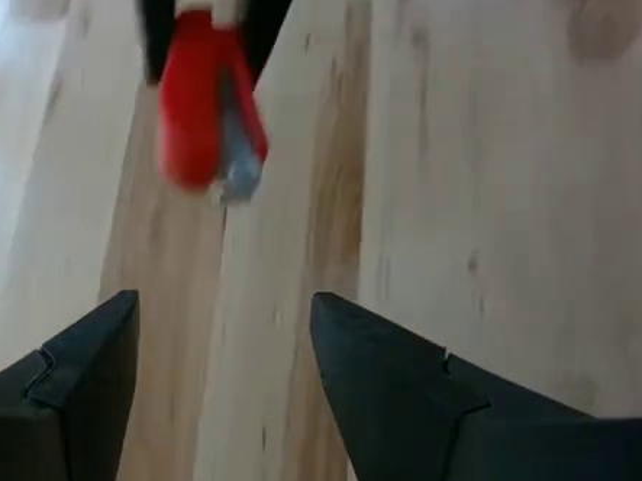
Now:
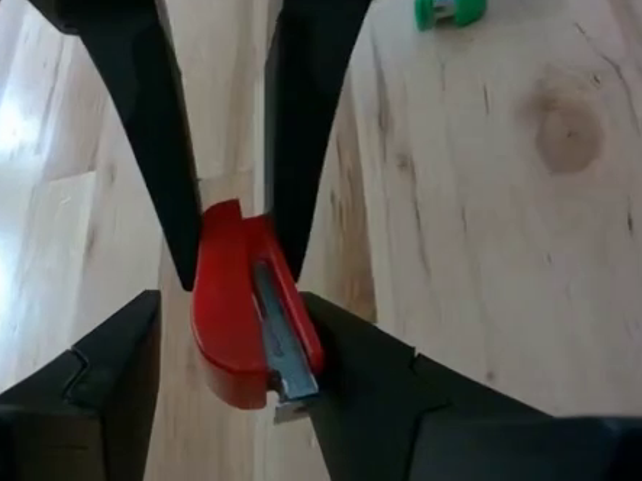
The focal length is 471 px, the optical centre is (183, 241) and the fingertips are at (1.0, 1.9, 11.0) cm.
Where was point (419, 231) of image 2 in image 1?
[423, 108]
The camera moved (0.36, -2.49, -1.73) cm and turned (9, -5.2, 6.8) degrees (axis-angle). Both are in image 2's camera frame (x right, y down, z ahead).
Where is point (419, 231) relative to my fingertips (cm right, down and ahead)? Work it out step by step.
In image 1: (423, 108)
Lens distortion: small
Without the rotation = (423, 108) rotated by (-9, 5.2, -6.8) degrees = (456, 150)
Disparity in y = 150 − 231 = -81 px
Pixels from centre = 150 − 241 = -91 px
Depth = (focal length × move down − pixels from centre × move ahead) / disparity = (471 × (-2.49) − (-91) × (-1.73)) / (-81) = (-1172.79 − 157.43) / (-81) = -1330.22 / (-81) = 16.4 cm
Right of the camera = (x − centre x) × depth / focal length = (419 − 183) × 16.4 / 471 = 8.2 cm
Down from the camera = (y − centre y) × depth / focal length = (231 − 241) × 16.4 / 471 = -0.3 cm
From the fingertips = (right, down, depth) − fingertips = (8.2, -0.3, 16.4) − (1.0, 1.9, 11.0) = (7.2, -2.2, 5.4) cm
Between the fingers? no
